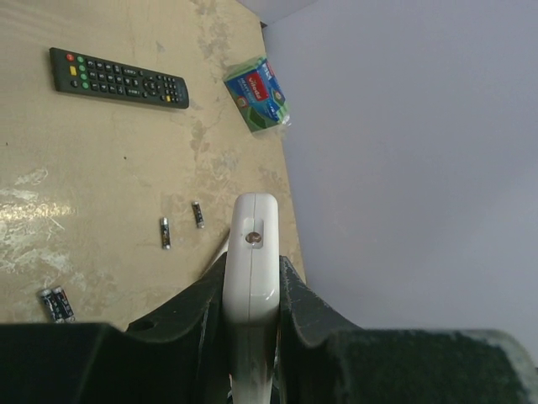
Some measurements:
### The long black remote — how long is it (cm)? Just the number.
18.1

